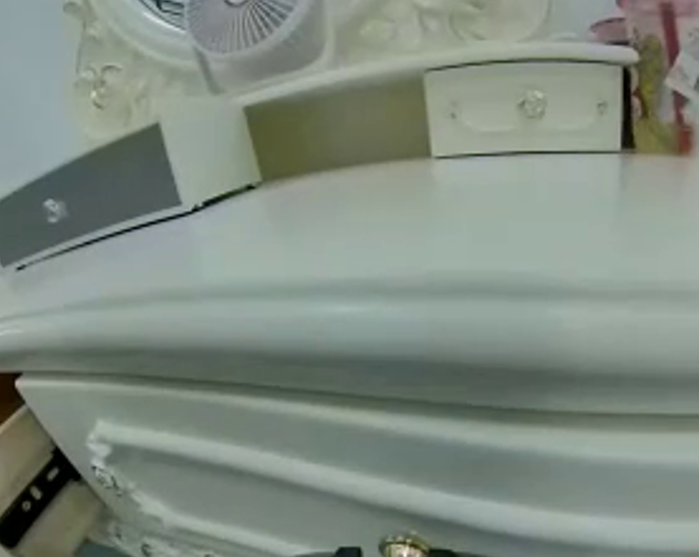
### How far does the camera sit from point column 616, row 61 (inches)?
10.6

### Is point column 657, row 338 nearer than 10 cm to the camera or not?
Yes

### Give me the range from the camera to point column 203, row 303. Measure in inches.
3.9

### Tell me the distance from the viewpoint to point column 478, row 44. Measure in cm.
38.9

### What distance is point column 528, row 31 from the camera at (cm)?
37.0

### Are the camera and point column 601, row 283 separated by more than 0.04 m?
Yes

